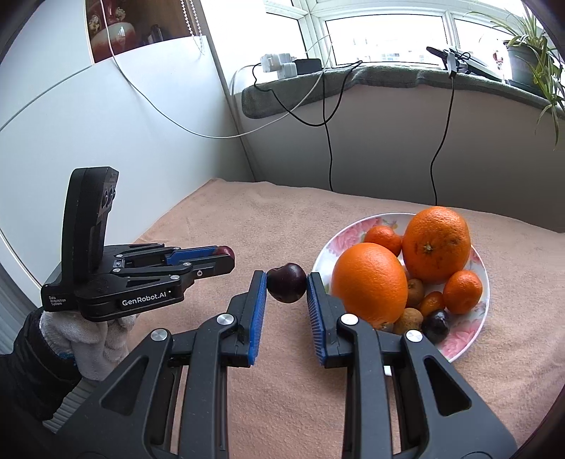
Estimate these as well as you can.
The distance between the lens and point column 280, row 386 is 14.5 centimeters.
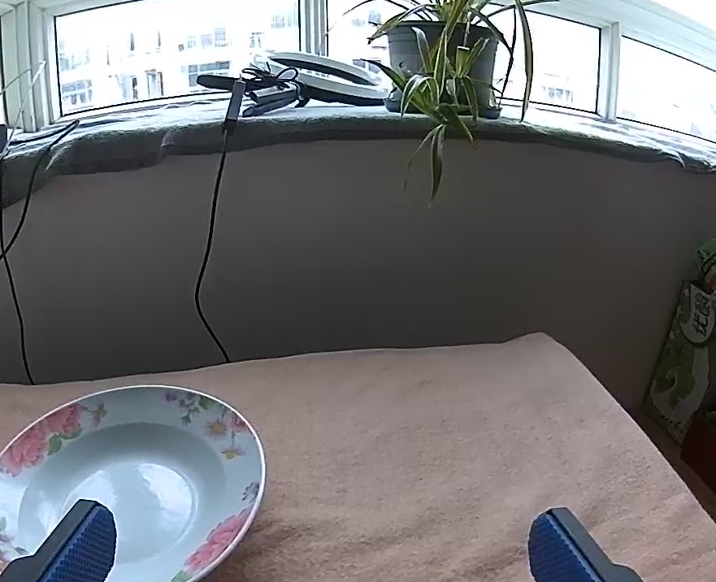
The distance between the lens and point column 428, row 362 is 41.5 centimeters.
